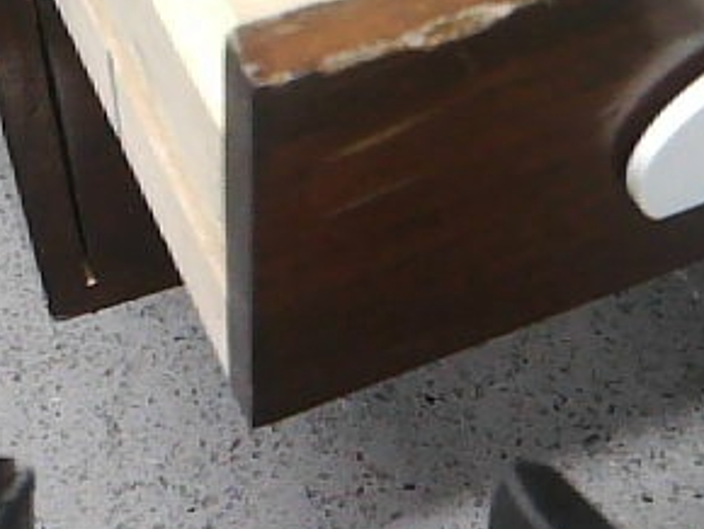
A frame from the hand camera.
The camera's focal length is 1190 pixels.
[request] Tell me the distance between the camera and the spot at pixel 508,226. Report lengths in centimeters.
[reply] 16.9
[request] Tell me the distance between the camera and the spot at pixel 535,515. Report lengths in centimeters.
[reply] 10.2
[request] Tell me the distance between the camera and the spot at pixel 78,515. Report lengths in centimeters.
[reply] 29.8
[request] Tell me the distance between the camera and the spot at pixel 268,219. Report lengths in centimeters.
[reply] 14.3
[request] Tell me the distance between the camera and the spot at pixel 646,180. Report lengths in centimeters.
[reply] 16.8
[request] Tell me the distance between the camera and the spot at pixel 367,467. Report lengths in centimeters.
[reply] 31.1
[request] Checking: how far is the spot at pixel 275,474 from my camera right now? Report lengths in centimeters.
[reply] 30.8
[request] Work out how far the spot at pixel 646,180 is from the spot at pixel 78,515. Report lengths in centimeters.
[reply] 18.4
